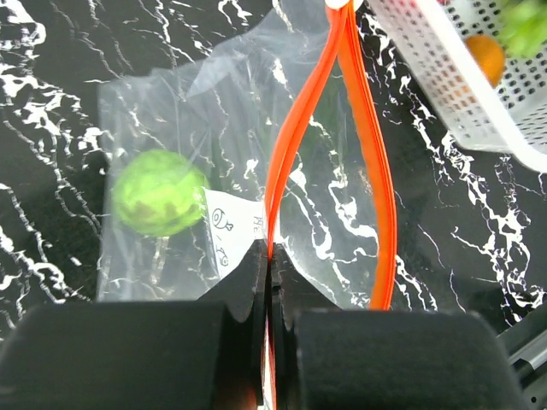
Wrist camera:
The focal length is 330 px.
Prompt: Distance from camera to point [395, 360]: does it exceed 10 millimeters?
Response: yes

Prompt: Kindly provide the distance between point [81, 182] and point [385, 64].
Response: I'd say 328 millimeters.

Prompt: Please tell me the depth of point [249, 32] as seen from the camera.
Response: Estimated at 337 millimeters.

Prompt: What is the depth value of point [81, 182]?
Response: 307 millimeters, roughly.

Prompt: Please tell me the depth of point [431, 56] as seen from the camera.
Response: 300 millimeters.

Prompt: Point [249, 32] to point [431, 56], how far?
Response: Close to 176 millimeters.

